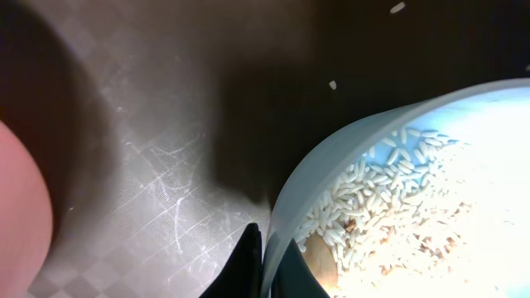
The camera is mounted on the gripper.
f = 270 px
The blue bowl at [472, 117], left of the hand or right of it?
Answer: right
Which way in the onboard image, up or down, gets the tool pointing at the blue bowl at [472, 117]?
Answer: up
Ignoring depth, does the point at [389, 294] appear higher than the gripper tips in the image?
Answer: no
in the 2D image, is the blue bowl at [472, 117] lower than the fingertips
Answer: no
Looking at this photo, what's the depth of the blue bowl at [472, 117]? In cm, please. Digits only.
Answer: 8.8
